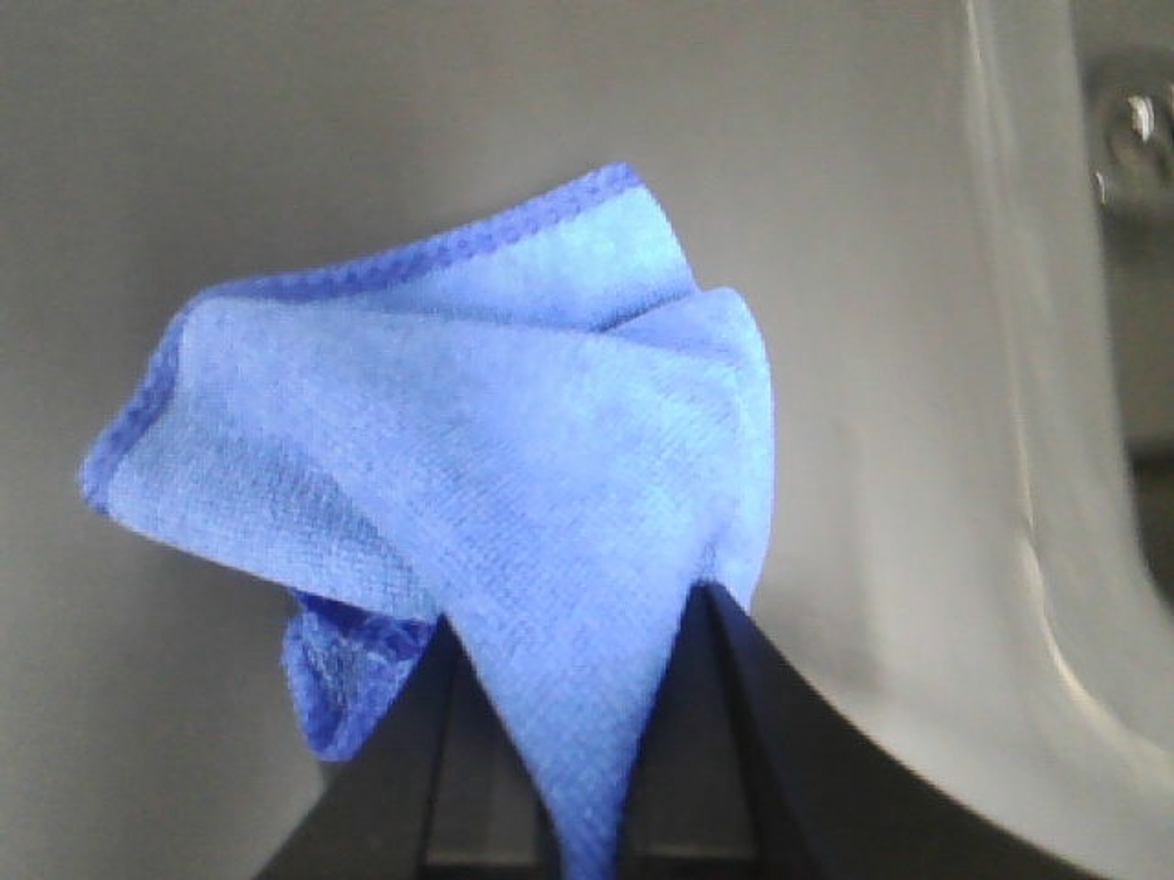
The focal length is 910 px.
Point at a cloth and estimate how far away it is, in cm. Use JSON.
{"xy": [459, 422], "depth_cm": 11.4}
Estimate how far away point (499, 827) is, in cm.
7.4
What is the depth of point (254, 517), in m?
0.125
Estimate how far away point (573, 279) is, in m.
0.169
